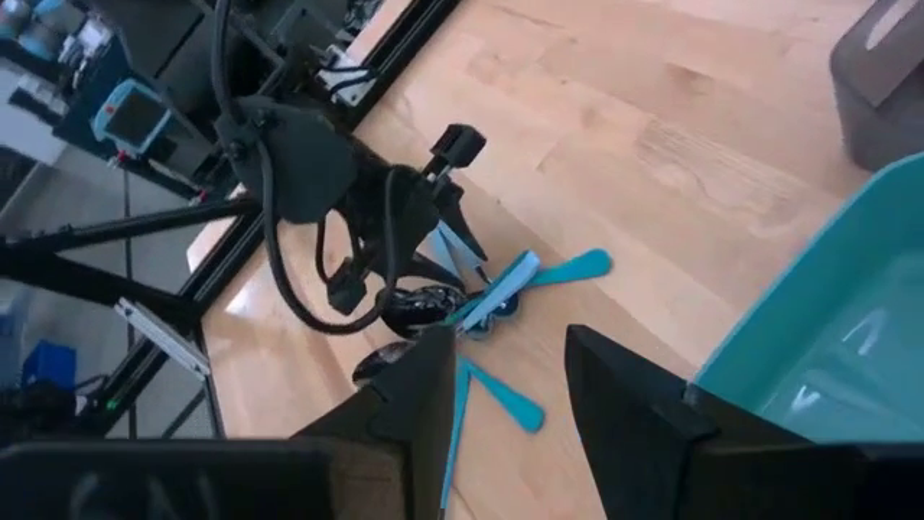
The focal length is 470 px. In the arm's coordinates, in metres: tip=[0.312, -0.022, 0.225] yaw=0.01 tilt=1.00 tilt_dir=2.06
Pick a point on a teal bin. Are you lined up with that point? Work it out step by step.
Teal bin: pixel (816, 363)
Where the gripper would land if it went straight down: (709, 443)
Gap right in the picture ≈ 0.065 m
Gap up in the picture ≈ 0.038 m
Picture right, in the arm's axes = (cos(yaw), sin(yaw)) = (cos(0.01), sin(0.01)) = (1.000, 0.010)
Picture up, in the arm's axes = (-sin(yaw), cos(yaw)) = (-0.010, 1.000)
Move = gap right × picture right + gap up × picture up = 0.065 × (1.000, 0.010) + 0.038 × (-0.010, 1.000) = (0.065, 0.039) m
Goal = tip + move = (0.312, -0.022) + (0.065, 0.039) = (0.377, 0.017) m
Length of the move = √(0.065² + 0.039²) = 0.076 m
Lined up (within 0.02 m)? 0.076 ≥ 0.02, so no
